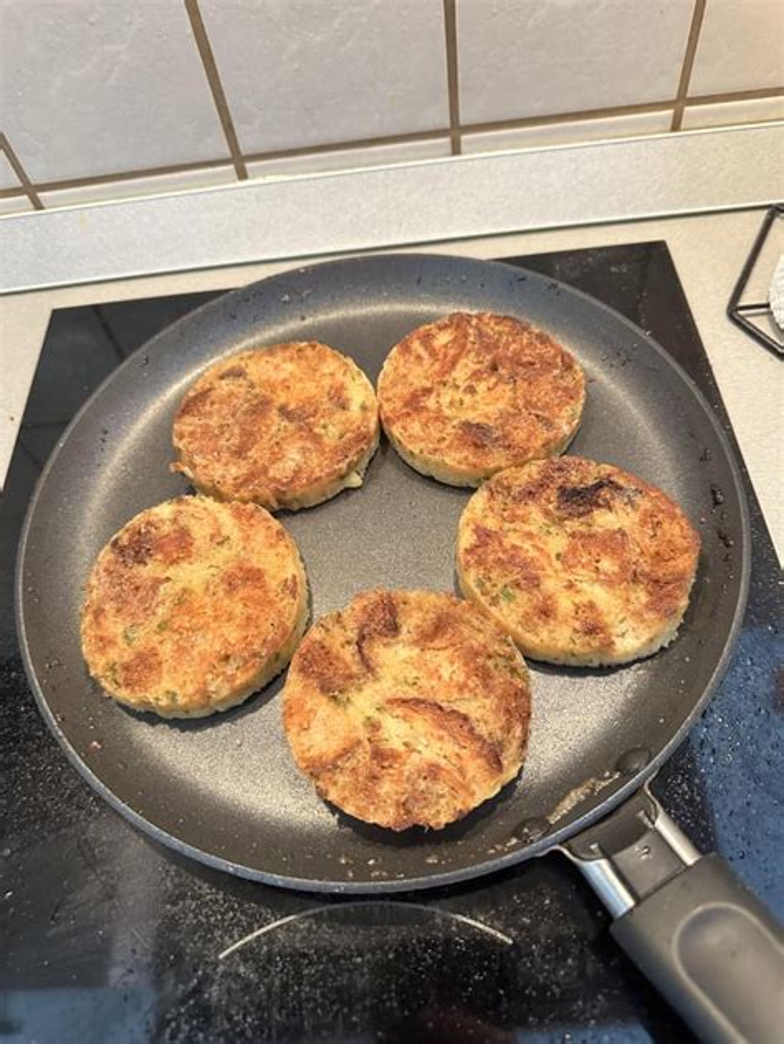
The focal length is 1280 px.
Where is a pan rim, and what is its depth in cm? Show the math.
Position in the image: (457, 872)
Endpoints: (60, 738), (745, 495)
Size in the image = √((745 - 60)² + (738 - 495)²) = 727 px
Real size ≈ 25.7 cm
Depth = focal length · real size / size in the image = 1280 · 25.7 / 727 = 45.2 cm
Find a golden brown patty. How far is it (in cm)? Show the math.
Position in the image: (406, 707)
Endpoints: (286, 684), (525, 733)
Size in the image = √((525 - 286)² + (733 - 684)²) = 244 px
Real size ≈ 9.1 cm
Depth = focal length · real size / size in the image = 1280 · 9.1 / 244 = 47.7 cm
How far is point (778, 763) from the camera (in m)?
0.49
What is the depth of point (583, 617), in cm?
49.5
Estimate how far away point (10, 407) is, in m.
0.64
